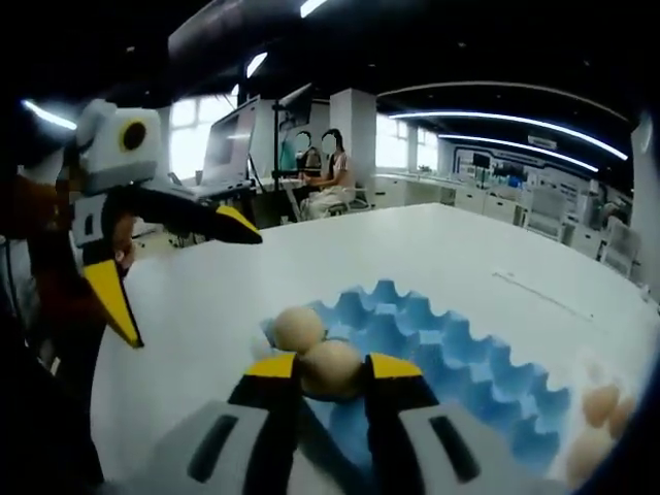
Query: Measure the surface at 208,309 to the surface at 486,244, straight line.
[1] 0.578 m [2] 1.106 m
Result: [1]
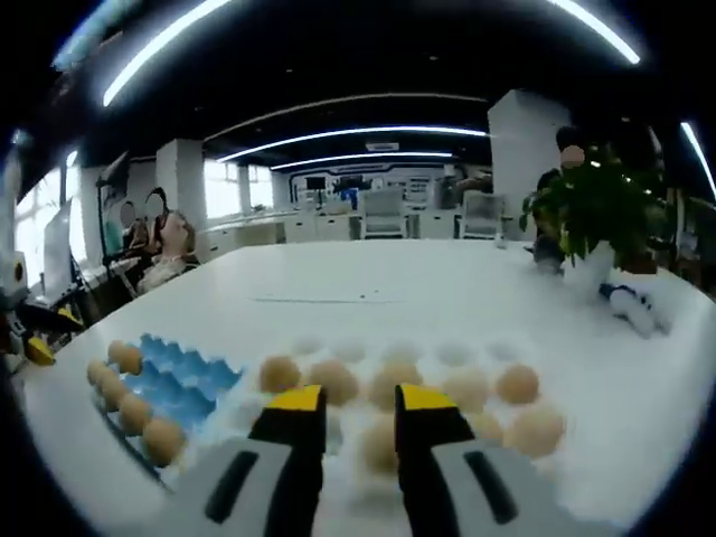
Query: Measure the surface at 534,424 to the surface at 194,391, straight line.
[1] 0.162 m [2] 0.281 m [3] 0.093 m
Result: [2]
